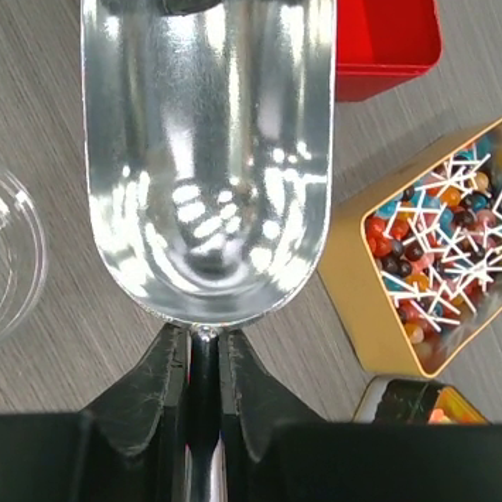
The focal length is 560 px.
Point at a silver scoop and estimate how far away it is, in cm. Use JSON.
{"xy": [208, 95], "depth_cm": 12.6}
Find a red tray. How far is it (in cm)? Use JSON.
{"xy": [388, 31], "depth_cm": 38.8}
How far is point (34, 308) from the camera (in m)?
0.269
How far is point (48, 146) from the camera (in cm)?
27.8
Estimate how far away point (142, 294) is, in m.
0.134
